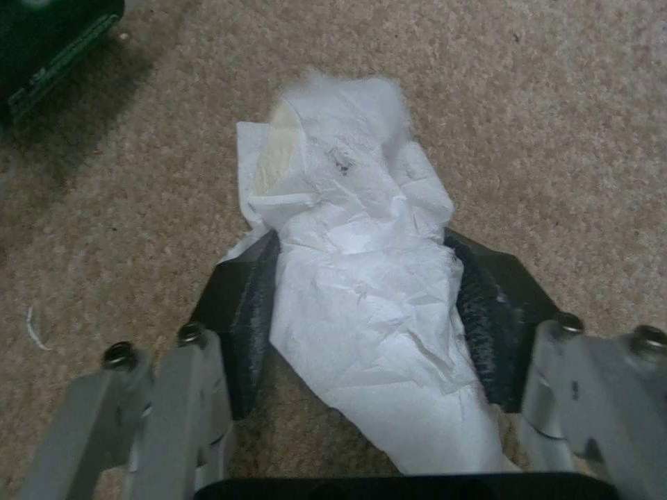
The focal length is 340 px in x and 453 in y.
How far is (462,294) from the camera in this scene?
0.12 metres

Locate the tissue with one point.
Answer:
(354, 277)

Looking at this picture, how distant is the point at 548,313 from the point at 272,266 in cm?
9.0

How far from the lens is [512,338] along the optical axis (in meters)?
0.10

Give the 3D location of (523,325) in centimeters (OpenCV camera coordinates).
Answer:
(5.2, 1.6, 9.3)

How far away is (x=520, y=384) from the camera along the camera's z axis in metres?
0.10

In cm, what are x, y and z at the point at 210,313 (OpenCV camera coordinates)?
(-3.4, 1.3, 9.3)

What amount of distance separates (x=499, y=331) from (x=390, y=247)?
0.130 ft

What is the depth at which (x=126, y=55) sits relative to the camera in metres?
0.19

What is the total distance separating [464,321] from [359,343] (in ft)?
0.14

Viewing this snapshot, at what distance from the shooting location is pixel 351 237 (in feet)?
0.39

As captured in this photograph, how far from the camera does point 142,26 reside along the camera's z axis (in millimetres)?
198

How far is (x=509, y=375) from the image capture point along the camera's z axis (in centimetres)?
9.7

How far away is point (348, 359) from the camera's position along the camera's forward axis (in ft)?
0.34
